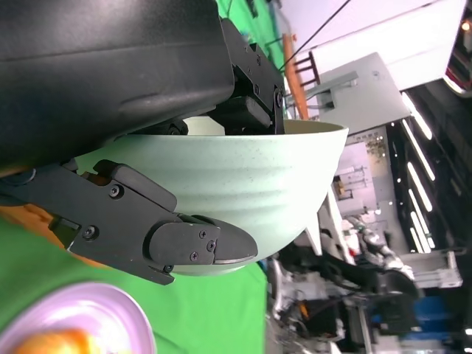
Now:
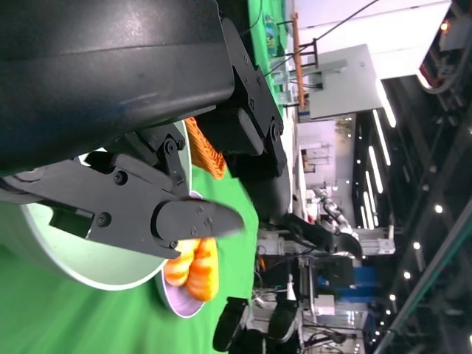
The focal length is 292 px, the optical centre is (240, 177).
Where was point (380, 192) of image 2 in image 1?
[429, 210]
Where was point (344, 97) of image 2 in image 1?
[359, 113]
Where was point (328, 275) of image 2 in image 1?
[384, 316]
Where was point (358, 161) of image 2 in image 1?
[398, 180]
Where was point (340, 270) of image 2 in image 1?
[398, 309]
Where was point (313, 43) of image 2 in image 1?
[310, 57]
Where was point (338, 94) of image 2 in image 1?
[353, 110]
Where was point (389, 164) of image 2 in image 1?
[433, 179]
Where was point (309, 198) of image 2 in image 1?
[346, 230]
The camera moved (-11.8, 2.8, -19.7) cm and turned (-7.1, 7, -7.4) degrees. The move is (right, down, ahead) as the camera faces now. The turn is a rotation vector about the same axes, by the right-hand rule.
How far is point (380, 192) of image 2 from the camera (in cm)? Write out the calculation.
Match in image 1: (429, 210)
Lens distortion: small
Corrected for the turn = (429, 210) rotated by (7.1, -7, 7.4) degrees = (377, 193)
Disparity in x = 377 - 380 = -3 px, too small to triangulate
Depth: about 583.4 cm
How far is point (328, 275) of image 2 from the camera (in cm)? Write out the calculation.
Match in image 1: (384, 316)
Lens distortion: small
Corrected for the turn = (384, 316) rotated by (7.1, -7, 7.4) degrees = (321, 282)
Disparity in x = 321 - 328 = -7 px, too small to triangulate
Depth: about 359.3 cm
